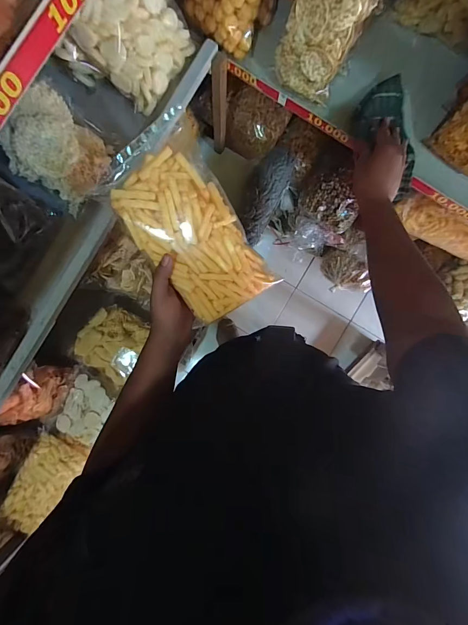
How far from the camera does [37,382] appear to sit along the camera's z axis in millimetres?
747

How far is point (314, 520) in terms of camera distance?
1.766 feet

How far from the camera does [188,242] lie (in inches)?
16.88

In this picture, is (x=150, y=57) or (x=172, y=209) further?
(x=150, y=57)

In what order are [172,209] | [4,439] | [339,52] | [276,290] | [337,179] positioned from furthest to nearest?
[276,290] → [337,179] → [4,439] → [339,52] → [172,209]

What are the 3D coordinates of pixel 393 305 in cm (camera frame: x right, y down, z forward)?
(24.2, -1.1, 49.1)

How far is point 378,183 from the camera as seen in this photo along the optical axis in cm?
51.5

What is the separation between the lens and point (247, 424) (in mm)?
619

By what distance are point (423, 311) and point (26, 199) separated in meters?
0.61

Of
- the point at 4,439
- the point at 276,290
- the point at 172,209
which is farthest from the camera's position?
the point at 276,290

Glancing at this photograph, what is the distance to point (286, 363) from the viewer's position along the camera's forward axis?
60.8 cm

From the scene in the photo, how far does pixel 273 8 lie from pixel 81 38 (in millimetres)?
358

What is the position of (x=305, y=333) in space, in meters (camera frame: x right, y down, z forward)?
(0.338, 0.099, 1.531)

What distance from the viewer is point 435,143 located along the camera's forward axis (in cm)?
60.1

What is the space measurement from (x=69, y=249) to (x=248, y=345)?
0.38 m

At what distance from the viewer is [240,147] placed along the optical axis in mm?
909

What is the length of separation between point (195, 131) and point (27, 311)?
0.58 meters

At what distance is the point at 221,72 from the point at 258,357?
0.55m

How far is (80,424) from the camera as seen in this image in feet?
2.65

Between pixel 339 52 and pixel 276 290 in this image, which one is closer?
pixel 339 52

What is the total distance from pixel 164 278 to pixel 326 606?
0.37 meters

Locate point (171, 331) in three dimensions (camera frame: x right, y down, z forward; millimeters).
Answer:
(-90, 27, 464)

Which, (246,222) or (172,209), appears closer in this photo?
(172,209)
